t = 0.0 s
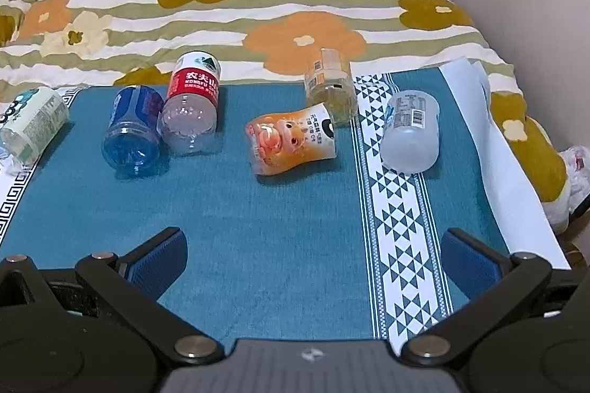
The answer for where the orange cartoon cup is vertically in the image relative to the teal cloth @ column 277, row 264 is up.
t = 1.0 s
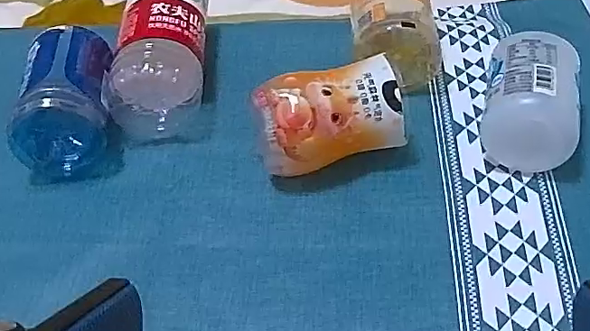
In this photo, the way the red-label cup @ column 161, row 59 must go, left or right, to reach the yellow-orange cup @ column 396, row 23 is right.
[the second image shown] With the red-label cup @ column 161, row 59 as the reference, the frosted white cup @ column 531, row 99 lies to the right in the picture.
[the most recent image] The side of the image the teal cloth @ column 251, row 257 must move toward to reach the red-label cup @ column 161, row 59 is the left.
